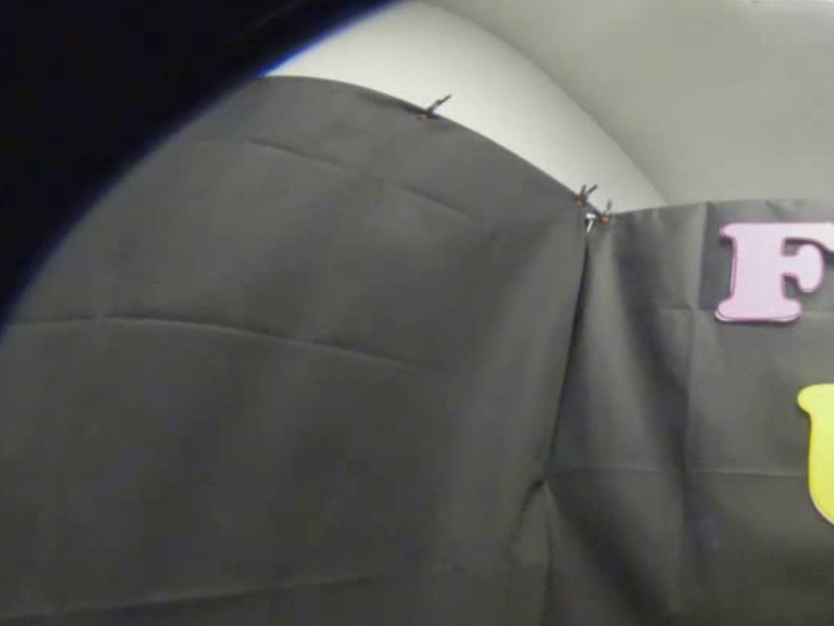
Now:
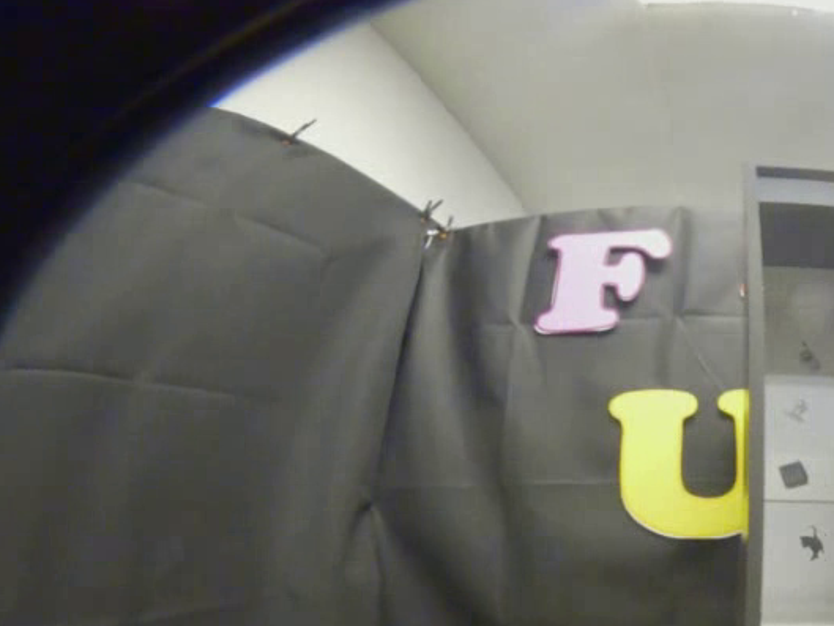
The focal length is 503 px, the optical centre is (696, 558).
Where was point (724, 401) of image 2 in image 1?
out of view
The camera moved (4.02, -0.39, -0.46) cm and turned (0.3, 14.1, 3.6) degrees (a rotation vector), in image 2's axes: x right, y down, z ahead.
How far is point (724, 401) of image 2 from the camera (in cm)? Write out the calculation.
Same point in image 1: out of view, so can't triangulate
Depth by eye ≈ 30.8 cm
